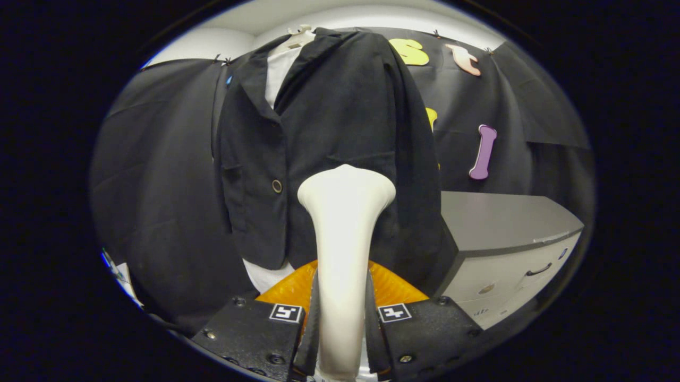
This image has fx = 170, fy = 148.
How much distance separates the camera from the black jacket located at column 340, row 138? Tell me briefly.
The depth is 23 cm.

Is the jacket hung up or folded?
Hung up

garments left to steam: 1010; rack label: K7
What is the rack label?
The rack label is K7.

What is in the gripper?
The gripper is holding a white handheld device with a flared head, which looks like a garment steamer.

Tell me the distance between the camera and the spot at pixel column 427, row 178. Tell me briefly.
23 cm, roughly.

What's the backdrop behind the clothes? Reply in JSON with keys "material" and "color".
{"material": "fabric", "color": "black"}

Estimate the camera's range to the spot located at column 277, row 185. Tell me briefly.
Maybe 27 cm.

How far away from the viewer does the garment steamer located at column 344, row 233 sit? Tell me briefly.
I'd say 12 cm.

